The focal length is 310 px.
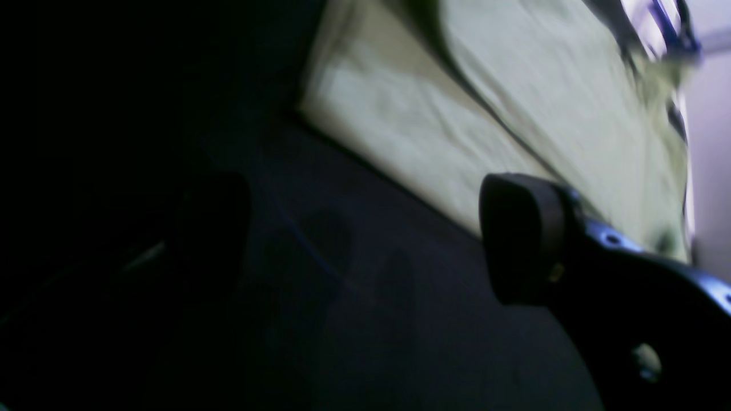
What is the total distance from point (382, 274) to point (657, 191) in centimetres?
51.0

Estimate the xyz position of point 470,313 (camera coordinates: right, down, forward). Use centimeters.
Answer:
(6.2, 6.5, 19.2)

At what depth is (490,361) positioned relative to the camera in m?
0.196

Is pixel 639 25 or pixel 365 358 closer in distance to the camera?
pixel 365 358

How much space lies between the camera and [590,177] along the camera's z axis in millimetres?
324

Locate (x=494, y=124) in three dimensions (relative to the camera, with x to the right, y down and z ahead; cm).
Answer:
(9.4, -6.5, 23.6)

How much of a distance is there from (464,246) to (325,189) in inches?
3.94

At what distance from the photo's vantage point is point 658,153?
0.475m

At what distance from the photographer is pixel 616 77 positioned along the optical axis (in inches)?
15.94

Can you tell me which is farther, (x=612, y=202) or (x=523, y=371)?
(x=612, y=202)

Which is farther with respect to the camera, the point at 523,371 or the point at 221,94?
the point at 523,371

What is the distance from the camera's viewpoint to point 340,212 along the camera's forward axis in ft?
0.501

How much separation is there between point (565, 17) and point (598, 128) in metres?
0.128

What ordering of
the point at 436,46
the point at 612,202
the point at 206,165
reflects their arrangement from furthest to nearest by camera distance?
the point at 612,202
the point at 436,46
the point at 206,165

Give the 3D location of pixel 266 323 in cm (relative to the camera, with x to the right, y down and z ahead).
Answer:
(-4.3, 4.7, 12.7)

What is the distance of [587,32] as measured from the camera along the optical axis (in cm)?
36.7

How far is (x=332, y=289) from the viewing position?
144mm

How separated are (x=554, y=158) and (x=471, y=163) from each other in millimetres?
122

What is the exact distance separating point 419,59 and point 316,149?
10.2 cm

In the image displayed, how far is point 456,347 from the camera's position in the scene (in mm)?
181

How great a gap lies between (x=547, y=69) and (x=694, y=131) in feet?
2.033

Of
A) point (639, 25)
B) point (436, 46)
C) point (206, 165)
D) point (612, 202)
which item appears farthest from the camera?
point (639, 25)

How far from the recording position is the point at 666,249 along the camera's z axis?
0.442 meters
